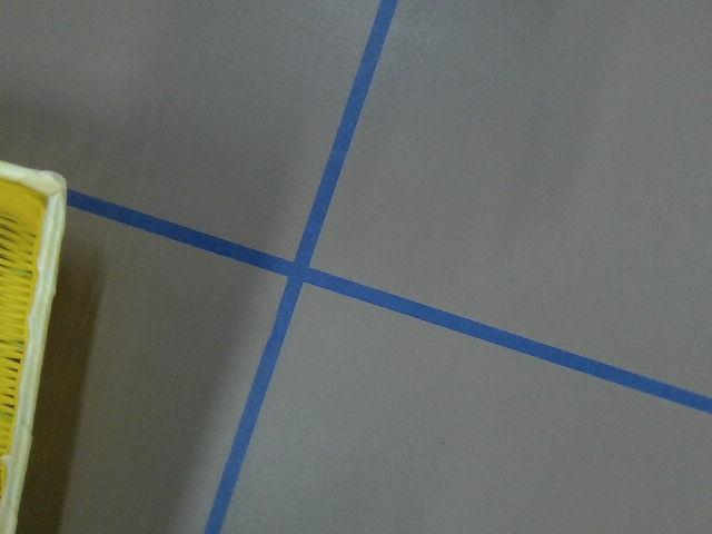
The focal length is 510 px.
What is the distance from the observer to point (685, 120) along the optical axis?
1.095 ft

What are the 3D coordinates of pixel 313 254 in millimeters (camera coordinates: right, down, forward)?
(-28, -7, 328)

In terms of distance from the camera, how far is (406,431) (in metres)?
0.338

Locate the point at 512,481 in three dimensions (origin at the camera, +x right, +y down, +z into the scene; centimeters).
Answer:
(10.5, 14.5, 34.4)

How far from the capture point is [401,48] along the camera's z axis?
323 millimetres

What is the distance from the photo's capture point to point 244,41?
1.044 ft

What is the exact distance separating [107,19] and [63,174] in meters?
0.099

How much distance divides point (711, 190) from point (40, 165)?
43.1 centimetres

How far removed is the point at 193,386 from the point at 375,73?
230 millimetres

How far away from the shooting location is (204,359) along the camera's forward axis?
0.328m

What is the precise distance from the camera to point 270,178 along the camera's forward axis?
12.76 inches

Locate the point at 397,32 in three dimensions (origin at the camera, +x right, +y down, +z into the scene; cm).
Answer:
(2.6, -14.6, 32.2)

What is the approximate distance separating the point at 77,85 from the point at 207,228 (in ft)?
0.386

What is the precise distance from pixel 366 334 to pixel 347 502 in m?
0.113

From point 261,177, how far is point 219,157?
0.095 feet

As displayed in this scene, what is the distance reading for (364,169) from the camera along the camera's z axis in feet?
1.071

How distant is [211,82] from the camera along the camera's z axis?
31.9 cm

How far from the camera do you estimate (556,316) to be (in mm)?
338
